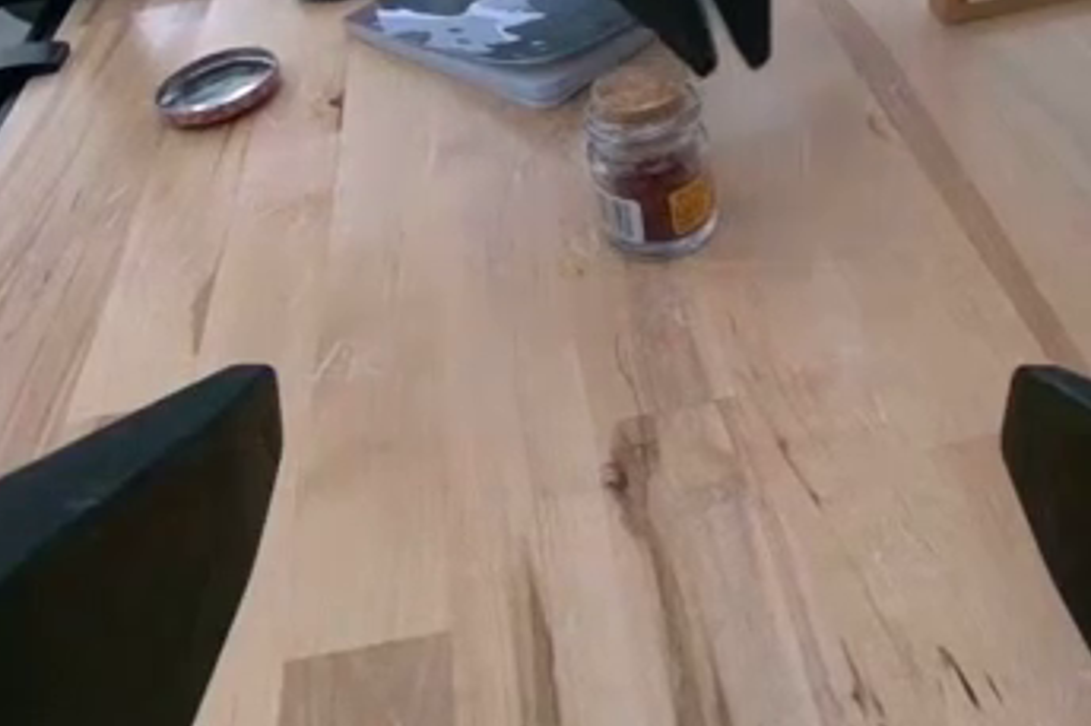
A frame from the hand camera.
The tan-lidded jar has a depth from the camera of 329 millimeters.
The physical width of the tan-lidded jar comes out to 37 millimeters.
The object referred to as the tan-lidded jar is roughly 65 millimeters long.
